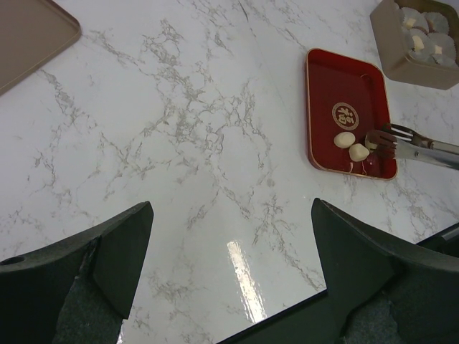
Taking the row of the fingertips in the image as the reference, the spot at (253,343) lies below it.
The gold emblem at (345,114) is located 17 in from the end effector's fingertips.
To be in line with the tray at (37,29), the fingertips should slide 11 in left.
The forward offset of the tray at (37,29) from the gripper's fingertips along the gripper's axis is 13 in.
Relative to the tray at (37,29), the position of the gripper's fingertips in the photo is lower.
